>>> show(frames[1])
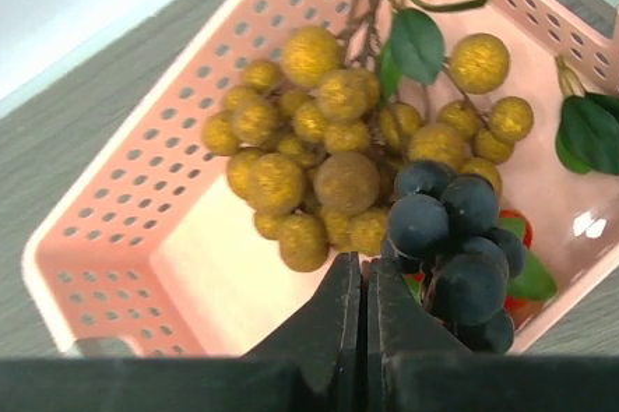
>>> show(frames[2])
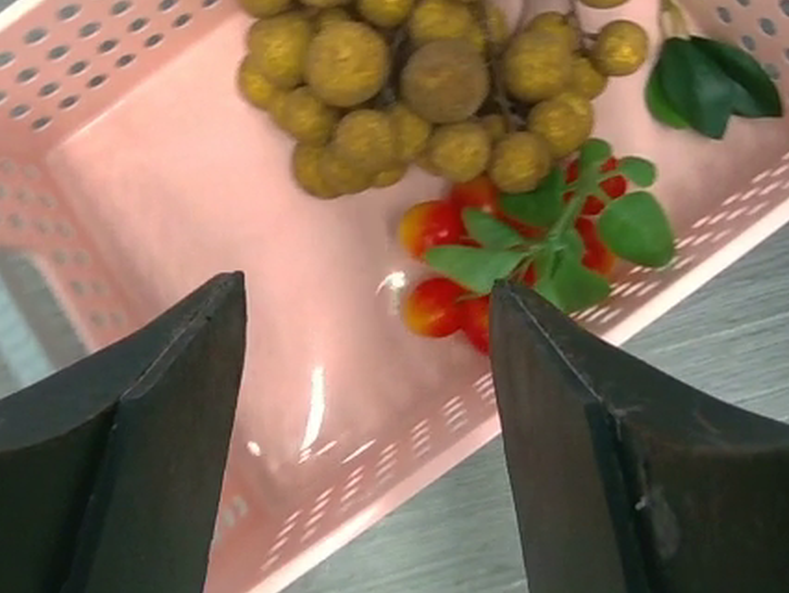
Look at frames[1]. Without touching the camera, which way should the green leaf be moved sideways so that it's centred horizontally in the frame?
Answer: left
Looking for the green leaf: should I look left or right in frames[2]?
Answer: right
